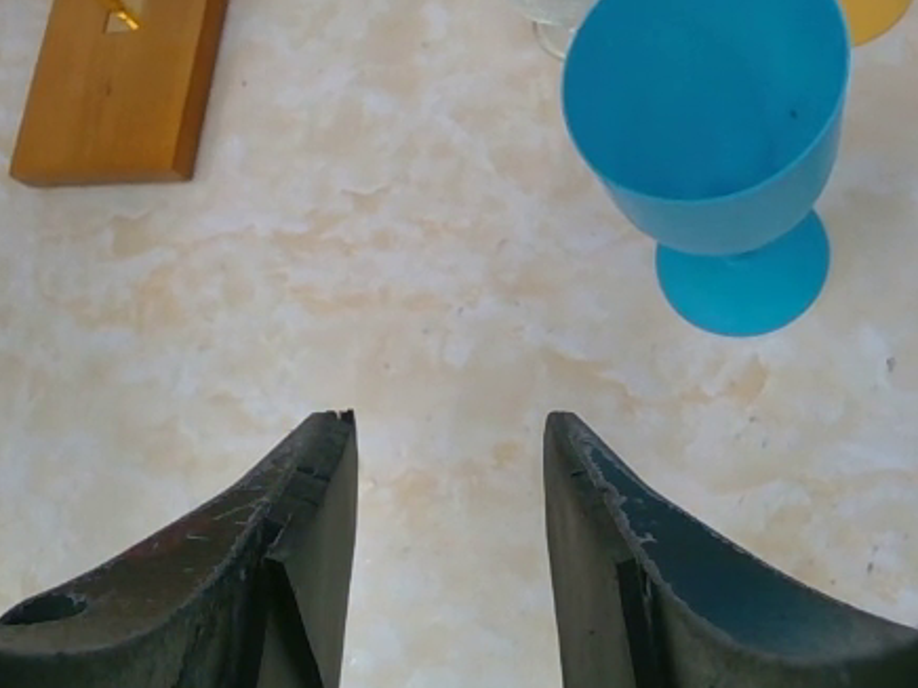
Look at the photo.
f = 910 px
**Question:** Which way is the blue goblet seen at x=712, y=45 from the fingertips, left or right, and how far?
**Answer:** right: 0.086 meters

**Question:** The blue goblet seen at x=712, y=45 — how far ahead of the fingertips along the approach axis?
**Answer:** 0.181 meters

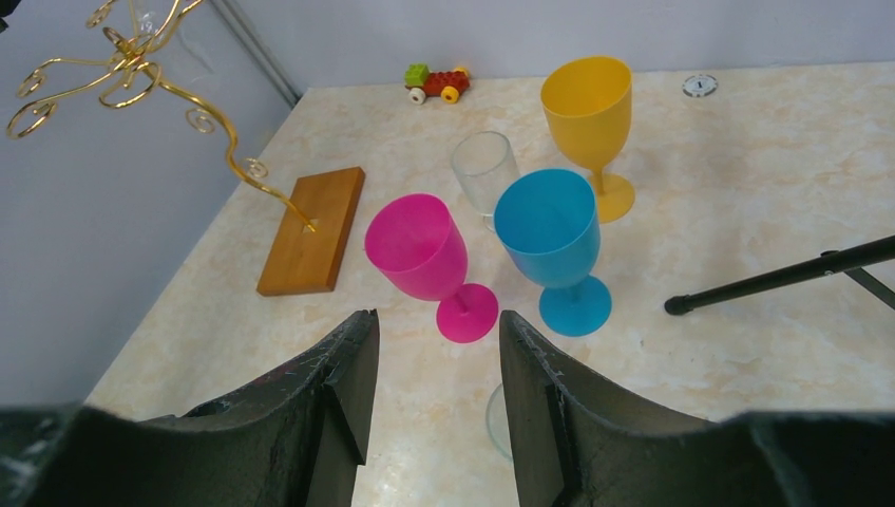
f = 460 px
**Question:** Which way is the blue goblet seen at x=545, y=213 from the fingertips, left or right, and how far?
**Answer:** right: 0.091 meters

**Question:** The blue goblet seen at x=545, y=213 — how far ahead of the fingertips along the approach axis?
**Answer:** 0.210 meters

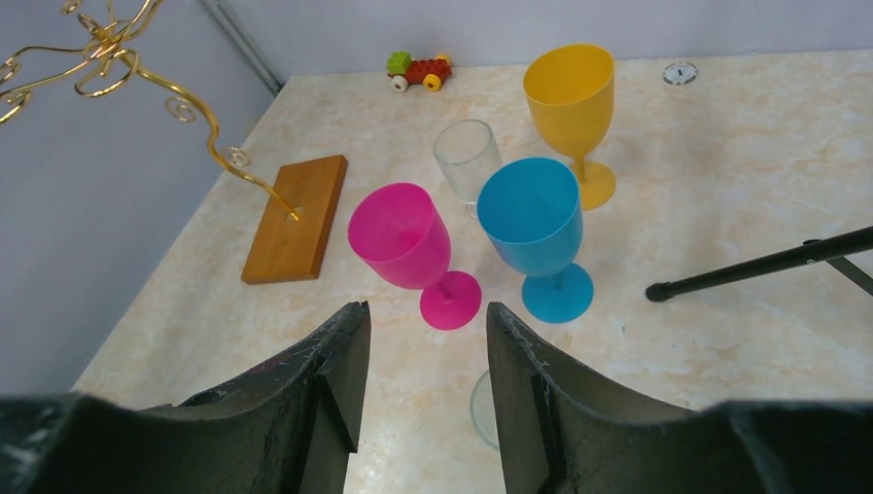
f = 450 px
**Question:** Which way is the blue goblet seen at x=528, y=206 from the fingertips, left or right, and how far?
**Answer:** right: 0.086 meters

**Question:** The blue goblet seen at x=528, y=206 — how far ahead of the fingertips along the approach axis?
**Answer:** 0.206 meters

